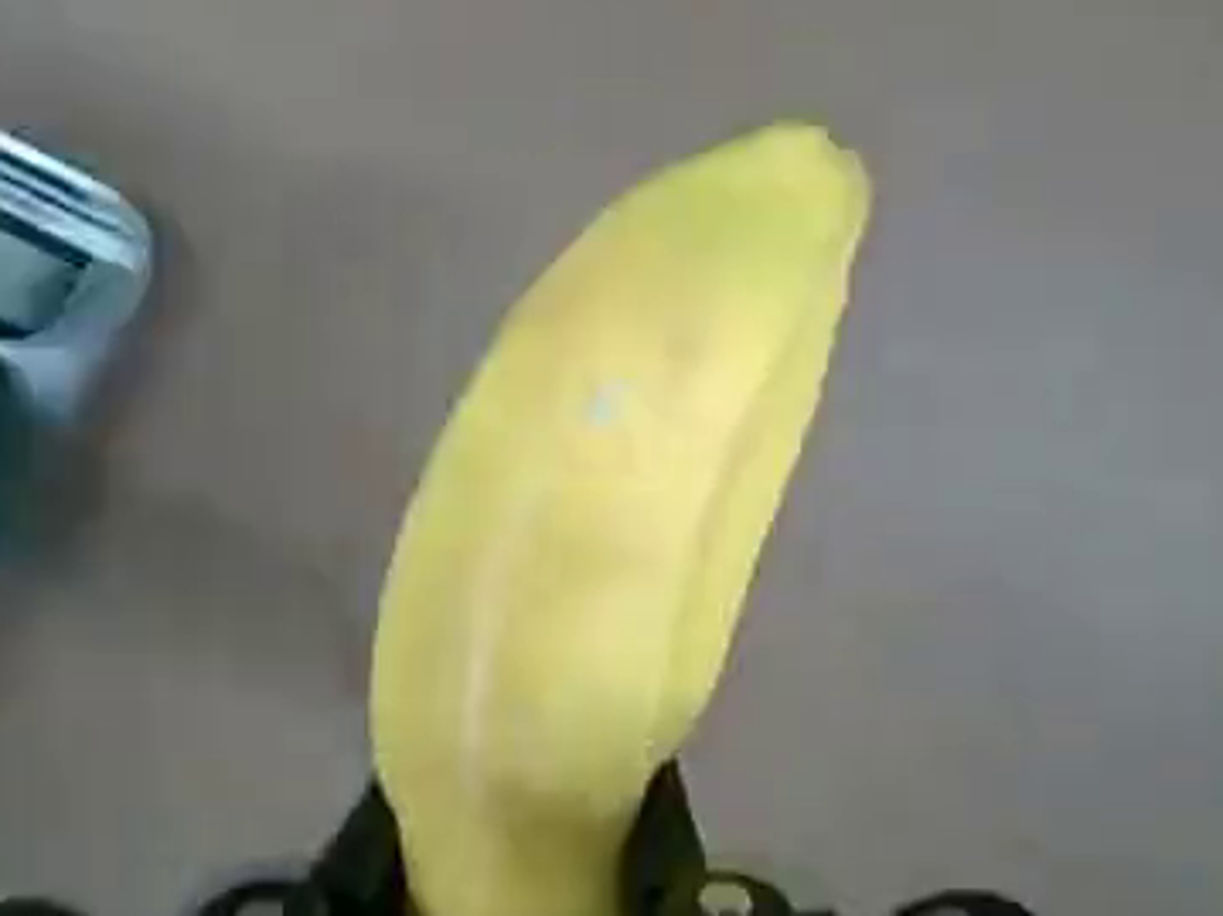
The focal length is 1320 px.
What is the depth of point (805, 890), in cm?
41.8
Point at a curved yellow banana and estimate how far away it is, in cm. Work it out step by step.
Pixel: (614, 461)
Edges: (389, 567), (720, 664)
Span in pixels = √((720 - 389)² + (664 - 567)²) = 345 px
Actual span ≈ 3.7 cm
Distance from the camera = focal length × actual span / span in pixels = 1320 × 3.7 / 345 = 14.2 cm
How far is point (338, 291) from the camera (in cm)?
39.8
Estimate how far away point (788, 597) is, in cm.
41.4
